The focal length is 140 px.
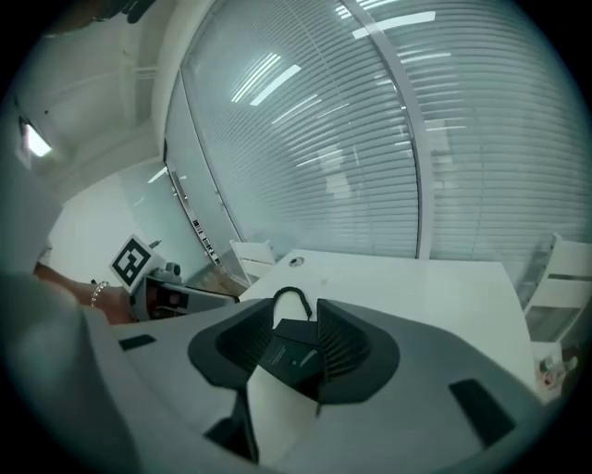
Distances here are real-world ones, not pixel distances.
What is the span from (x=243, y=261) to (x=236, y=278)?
1.225 metres

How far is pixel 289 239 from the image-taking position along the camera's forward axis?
71.9 cm

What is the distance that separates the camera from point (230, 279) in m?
2.100

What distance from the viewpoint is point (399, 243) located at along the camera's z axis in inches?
15.70

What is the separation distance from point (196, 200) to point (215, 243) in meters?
0.565

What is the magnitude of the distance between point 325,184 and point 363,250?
0.279m

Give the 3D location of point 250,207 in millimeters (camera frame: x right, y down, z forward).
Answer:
(-271, -156, 787)

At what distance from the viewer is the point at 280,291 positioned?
1.388ft

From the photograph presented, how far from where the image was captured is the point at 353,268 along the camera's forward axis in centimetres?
42.7

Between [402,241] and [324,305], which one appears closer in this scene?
[324,305]

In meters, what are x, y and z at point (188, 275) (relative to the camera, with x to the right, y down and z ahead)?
(-2.104, 0.796, 2.262)

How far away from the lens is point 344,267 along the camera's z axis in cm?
44.5

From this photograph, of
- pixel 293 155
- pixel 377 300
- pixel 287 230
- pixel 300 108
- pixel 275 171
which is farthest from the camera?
pixel 287 230

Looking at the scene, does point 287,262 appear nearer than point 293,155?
No

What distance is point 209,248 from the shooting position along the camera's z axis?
2.617 metres

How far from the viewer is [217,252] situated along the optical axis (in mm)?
1708

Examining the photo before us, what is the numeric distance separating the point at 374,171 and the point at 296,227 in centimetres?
39.7

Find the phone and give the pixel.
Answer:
(289, 355)
